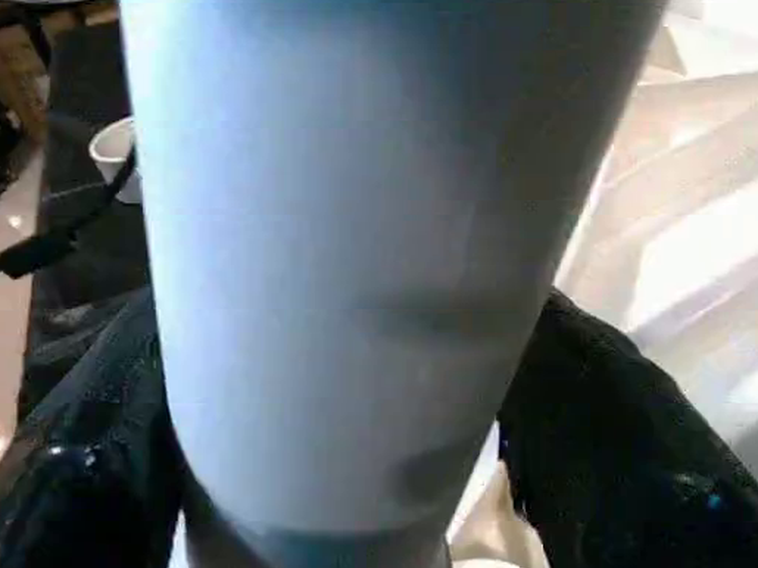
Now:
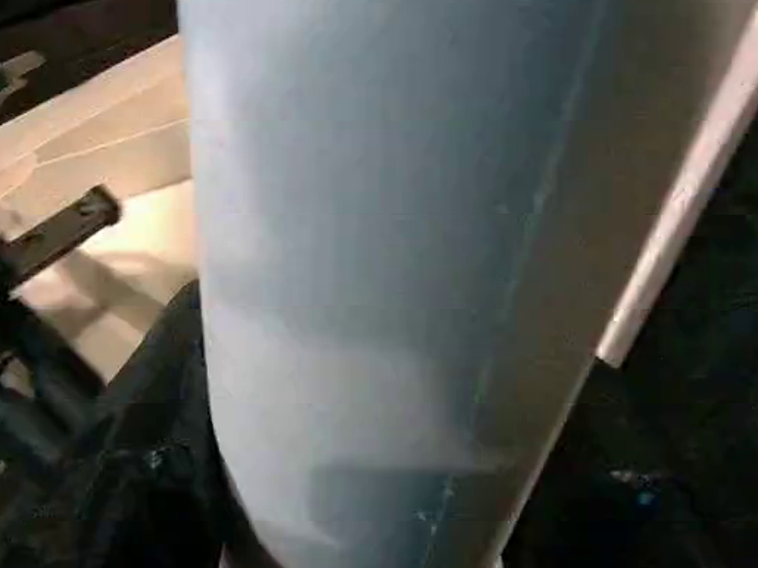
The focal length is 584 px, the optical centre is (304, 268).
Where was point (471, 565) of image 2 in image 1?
on the gripper
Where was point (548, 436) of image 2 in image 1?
on the gripper
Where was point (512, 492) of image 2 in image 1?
on the gripper
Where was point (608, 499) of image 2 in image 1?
on the gripper
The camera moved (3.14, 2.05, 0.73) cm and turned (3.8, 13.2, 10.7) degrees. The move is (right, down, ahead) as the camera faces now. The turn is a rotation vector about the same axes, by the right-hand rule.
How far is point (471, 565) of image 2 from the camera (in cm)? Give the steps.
Match in image 1: it moves with the camera, so can't triangulate
Estimated depth ≈ 7.1 cm
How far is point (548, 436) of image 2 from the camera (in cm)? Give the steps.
Match in image 1: it moves with the camera, so can't triangulate
Estimated depth ≈ 6.3 cm
